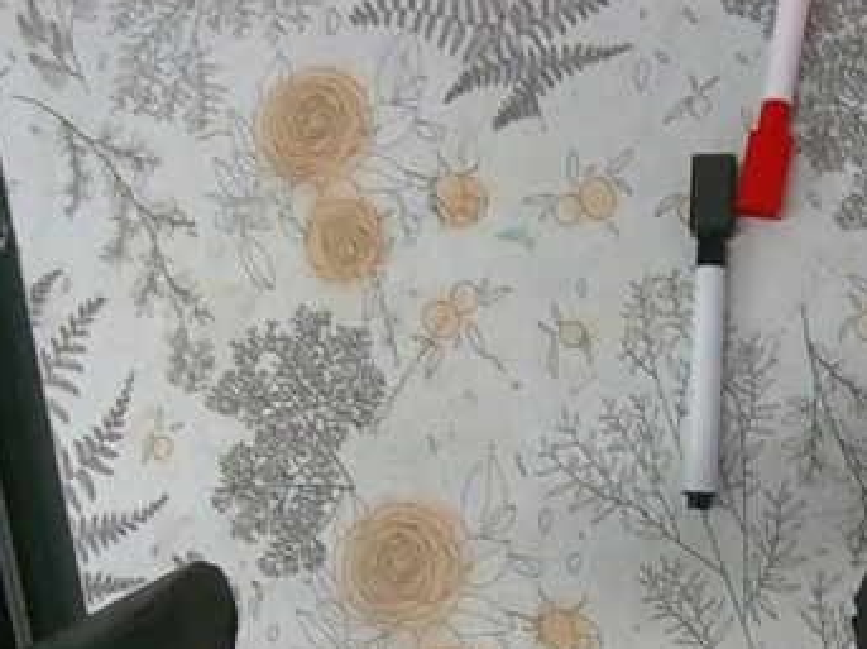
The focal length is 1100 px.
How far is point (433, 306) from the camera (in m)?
0.34
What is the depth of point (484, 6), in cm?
35.1
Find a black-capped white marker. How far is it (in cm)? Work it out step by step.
Location: (714, 180)
Edge pixels: (706, 509), (713, 155)
Size in pixels = sqrt((713 - 706)^2 + (509 - 155)^2) = 354 px
True size ≈ 10.3 cm
Distance from the camera = focal length * true size / size in pixels = 1100 * 10.3 / 354 = 32.0 cm
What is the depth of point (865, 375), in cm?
31.7
